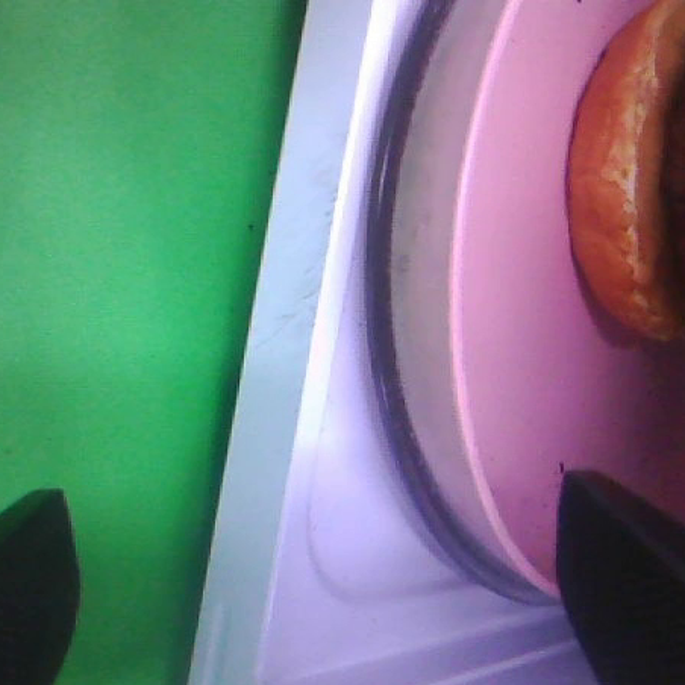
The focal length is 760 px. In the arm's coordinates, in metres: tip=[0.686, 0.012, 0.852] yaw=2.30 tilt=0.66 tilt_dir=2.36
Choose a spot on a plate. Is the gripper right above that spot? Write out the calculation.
Plate: at (534, 347)
Spot straight below the gripper: (63, 357)
Offset right in the picture ≈ 0.122 m
Offset up in the picture ≈ -0.007 m
Picture right, in the arm's axes = (cos(yaw), sin(yaw)) = (cos(2.30), sin(2.30)) = (-0.666, 0.746)
Picture up, in the arm's axes = (-sin(yaw), cos(yaw)) = (-0.746, -0.666)
Move = offset right * picture right + offset up * picture up = 0.122 * (-0.666, 0.746) + (-0.007) * (-0.746, -0.666) = (-0.076, 0.096) m
Goal = tip + move = (0.686, 0.012) + (-0.076, 0.096) = (0.610, 0.108) m
Length of the move = sqrt((-0.076)^2 + 0.096^2) = 0.122 m
Lined up (within 0.02 m)? 0.122 >= 0.02, so no
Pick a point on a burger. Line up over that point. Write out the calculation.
Burger: at (670, 181)
Spot straight below the gripper: (63, 357)
Offset right in the picture ≈ 0.149 m
Offset up in the picture ≈ 0.042 m
Picture right, in the arm's axes = (cos(yaw), sin(yaw)) = (cos(2.30), sin(2.30)) = (-0.666, 0.746)
Picture up, in the arm's axes = (-sin(yaw), cos(yaw)) = (-0.746, -0.666)
Move = offset right * picture right + offset up * picture up = 0.149 * (-0.666, 0.746) + 0.042 * (-0.746, -0.666) = (-0.131, 0.083) m
Goal = tip + move = (0.686, 0.012) + (-0.131, 0.083) = (0.555, 0.095) m
Length of the move = sqrt((-0.131)^2 + 0.083^2) = 0.155 m
Lined up before moving (within 0.02 m)? 0.155 >= 0.02, so no
